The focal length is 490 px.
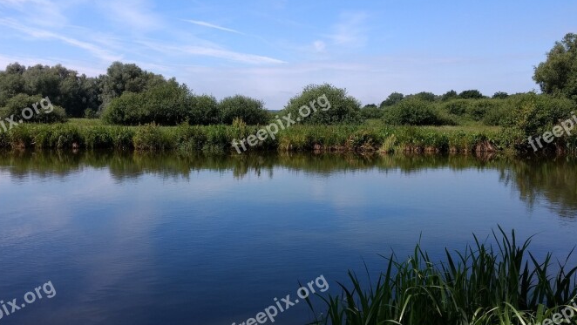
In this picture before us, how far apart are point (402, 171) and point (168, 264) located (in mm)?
11246

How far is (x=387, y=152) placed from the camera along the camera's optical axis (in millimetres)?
22824

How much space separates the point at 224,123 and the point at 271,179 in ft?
52.8

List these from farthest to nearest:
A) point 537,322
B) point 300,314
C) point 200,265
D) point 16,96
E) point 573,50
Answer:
point 573,50 > point 16,96 > point 200,265 > point 300,314 > point 537,322

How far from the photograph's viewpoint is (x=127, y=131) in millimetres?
23326

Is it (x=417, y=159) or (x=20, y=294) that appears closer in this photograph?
(x=20, y=294)

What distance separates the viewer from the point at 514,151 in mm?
21555

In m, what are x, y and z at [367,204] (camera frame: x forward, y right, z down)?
(10.17, 1.65, 0.87)

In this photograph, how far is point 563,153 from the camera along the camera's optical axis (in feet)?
70.3

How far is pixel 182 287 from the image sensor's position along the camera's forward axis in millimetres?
5435

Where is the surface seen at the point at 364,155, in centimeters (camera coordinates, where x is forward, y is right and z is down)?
(2202, 346, -32)

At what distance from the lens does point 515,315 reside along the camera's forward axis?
3041 millimetres

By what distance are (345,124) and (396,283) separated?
23764 mm

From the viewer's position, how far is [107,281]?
5632 mm

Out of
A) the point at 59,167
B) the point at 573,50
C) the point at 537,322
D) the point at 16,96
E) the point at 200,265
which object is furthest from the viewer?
the point at 573,50

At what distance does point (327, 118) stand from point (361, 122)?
198 centimetres

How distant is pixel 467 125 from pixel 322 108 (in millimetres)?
10553

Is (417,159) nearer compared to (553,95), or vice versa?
(417,159)

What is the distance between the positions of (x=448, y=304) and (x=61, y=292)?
13.4 feet

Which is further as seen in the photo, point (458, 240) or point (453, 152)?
point (453, 152)

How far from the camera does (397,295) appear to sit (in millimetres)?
3458

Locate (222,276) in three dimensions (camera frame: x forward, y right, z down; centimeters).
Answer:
(576, -77, 134)

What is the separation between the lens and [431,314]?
3228mm
